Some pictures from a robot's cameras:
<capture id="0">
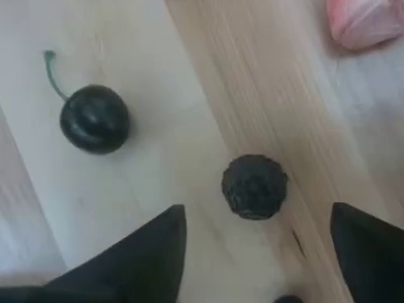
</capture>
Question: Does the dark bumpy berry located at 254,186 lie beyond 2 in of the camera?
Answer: yes

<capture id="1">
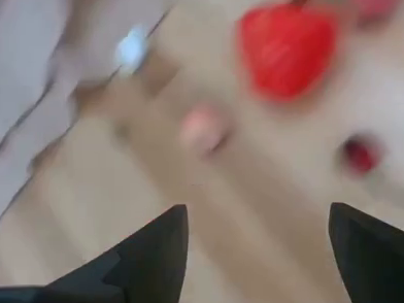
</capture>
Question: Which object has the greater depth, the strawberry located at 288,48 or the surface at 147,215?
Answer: the surface at 147,215

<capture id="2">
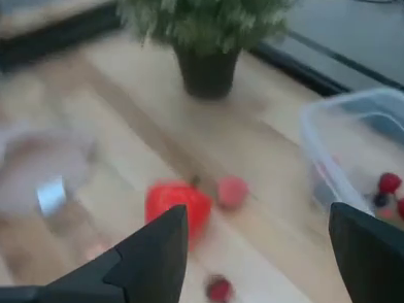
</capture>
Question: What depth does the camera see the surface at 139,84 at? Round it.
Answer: 19 in

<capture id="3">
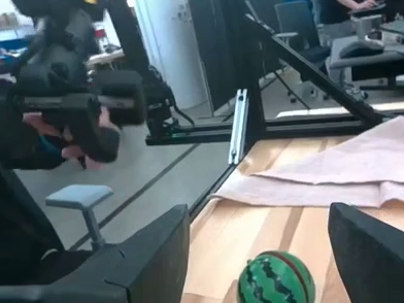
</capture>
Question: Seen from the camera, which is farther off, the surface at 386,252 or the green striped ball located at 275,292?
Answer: the green striped ball located at 275,292

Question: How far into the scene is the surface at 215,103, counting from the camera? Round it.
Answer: 154 in

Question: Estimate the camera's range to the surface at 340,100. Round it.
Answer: 23 in

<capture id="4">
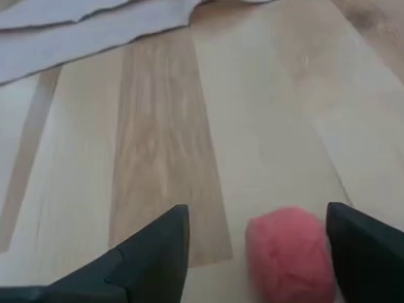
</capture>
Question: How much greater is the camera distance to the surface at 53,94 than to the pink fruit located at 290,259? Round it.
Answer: 5 in

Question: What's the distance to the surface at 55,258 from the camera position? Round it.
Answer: 5 in

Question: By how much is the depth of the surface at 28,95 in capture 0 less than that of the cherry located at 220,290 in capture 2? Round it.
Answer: 5 in

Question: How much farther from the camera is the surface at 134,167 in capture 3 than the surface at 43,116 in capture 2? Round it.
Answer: 108 in

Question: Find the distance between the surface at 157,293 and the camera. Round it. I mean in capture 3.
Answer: 3 in

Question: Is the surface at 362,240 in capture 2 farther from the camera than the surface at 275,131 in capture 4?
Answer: no

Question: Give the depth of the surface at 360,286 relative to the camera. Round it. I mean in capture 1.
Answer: 3 in

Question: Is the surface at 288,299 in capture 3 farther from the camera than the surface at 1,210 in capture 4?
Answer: yes

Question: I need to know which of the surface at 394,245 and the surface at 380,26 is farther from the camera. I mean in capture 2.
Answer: the surface at 380,26

